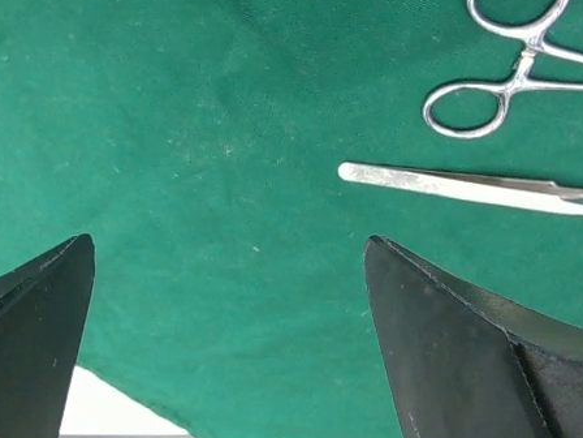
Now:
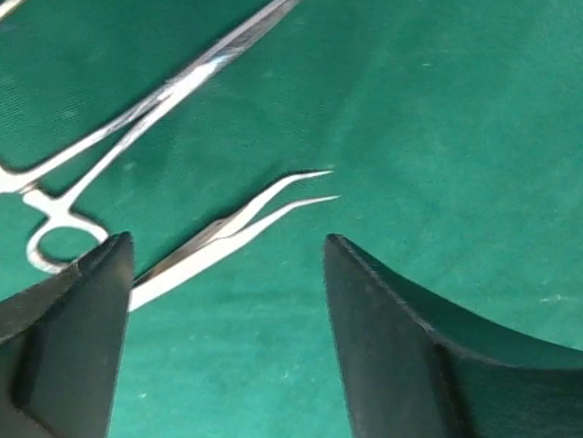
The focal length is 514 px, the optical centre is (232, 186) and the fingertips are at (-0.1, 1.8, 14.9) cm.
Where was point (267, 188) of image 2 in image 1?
out of view
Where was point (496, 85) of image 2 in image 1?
out of view
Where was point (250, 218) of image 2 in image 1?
[573, 198]
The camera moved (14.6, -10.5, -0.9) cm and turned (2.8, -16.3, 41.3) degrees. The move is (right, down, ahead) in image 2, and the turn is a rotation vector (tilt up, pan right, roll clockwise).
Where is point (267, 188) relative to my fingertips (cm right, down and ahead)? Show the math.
In image 1: out of view, so can't triangulate
Depth ≈ 16.2 cm
Right of the camera = (x − centre x) × depth ÷ focal length = (267 − 232) × 16.2 ÷ 514 = 1.1 cm
Down from the camera = (y − centre y) × depth ÷ focal length = (188 − 186) × 16.2 ÷ 514 = 0.1 cm
Offset = (right, down, depth) − fingertips = (1.1, 0.1, 16.2) − (-0.1, 1.8, 14.9) = (1.2, -1.7, 1.3) cm
If I closed now, would that point be between the fingertips? no
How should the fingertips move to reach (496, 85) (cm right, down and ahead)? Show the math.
In image 1: out of view, so can't triangulate
Depth ≈ 14.2 cm
Right of the camera = (x − centre x) × depth ÷ focal length = (496 − 232) × 14.2 ÷ 514 = 7.3 cm
Down from the camera = (y − centre y) × depth ÷ focal length = (85 − 186) × 14.2 ÷ 514 = -2.8 cm
Offset = (right, down, depth) − fingertips = (7.3, -2.8, 14.2) − (-0.1, 1.8, 14.9) = (7.4, -4.6, -0.7) cm
If I closed now, would that point be between the fingertips? no
